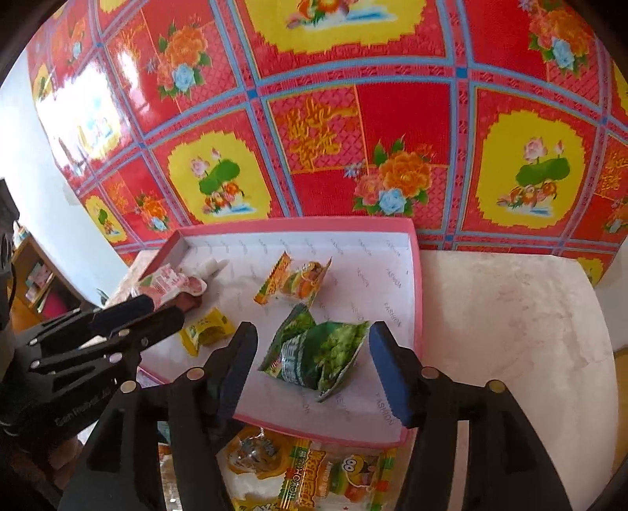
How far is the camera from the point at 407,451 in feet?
0.344

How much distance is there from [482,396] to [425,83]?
171 mm

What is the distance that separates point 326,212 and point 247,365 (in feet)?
0.517

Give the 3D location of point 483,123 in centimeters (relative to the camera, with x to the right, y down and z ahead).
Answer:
(11.8, -9.8, 11.6)

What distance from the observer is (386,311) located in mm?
174

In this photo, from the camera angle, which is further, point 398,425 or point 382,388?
point 382,388

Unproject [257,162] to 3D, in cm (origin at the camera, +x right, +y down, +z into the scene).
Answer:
(-4.9, -8.7, 19.2)

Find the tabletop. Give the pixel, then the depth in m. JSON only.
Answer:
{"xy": [510, 314], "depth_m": 0.140}

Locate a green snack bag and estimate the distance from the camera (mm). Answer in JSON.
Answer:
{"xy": [317, 353], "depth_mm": 137}

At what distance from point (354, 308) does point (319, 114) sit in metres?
0.148

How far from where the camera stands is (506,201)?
153 millimetres

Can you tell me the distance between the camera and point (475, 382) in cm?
12.0

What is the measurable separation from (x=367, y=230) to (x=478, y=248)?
0.116 metres

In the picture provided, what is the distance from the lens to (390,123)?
142 millimetres

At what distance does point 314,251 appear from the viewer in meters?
0.234

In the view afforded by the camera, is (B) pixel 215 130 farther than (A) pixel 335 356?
Yes

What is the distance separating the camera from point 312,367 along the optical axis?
5.27 inches

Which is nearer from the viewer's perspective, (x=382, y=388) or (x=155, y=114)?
(x=382, y=388)

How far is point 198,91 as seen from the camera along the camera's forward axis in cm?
14.4

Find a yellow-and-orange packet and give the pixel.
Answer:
[314, 472]
